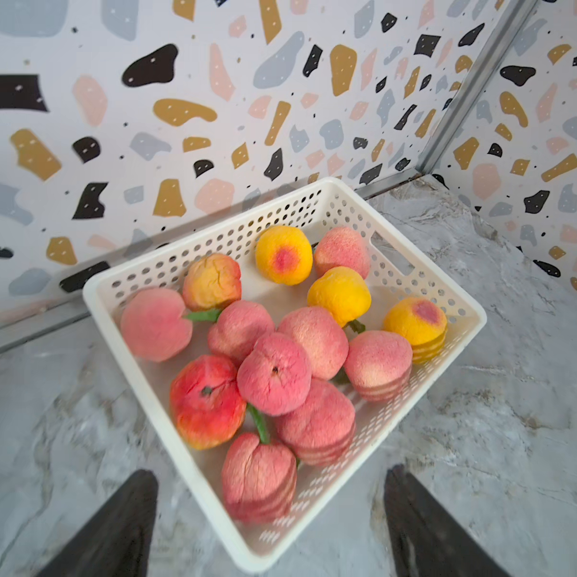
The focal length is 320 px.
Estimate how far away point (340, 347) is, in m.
0.32
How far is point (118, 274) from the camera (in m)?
0.30
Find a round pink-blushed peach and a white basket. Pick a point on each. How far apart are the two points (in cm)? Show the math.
Round pink-blushed peach: pixel (310, 325), depth ≈ 31.3 cm
White basket: pixel (322, 207), depth ≈ 46.1 cm
Difference in the image plane ≈ 15.1 cm
Depth difference = 46.1 - 31.3 = 14.8 cm
Straight-line distance = sqrt(difference in the image plane^2 + depth difference^2) = sqrt(15.1^2 + 14.8^2) = 21.1 cm
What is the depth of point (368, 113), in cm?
47.5
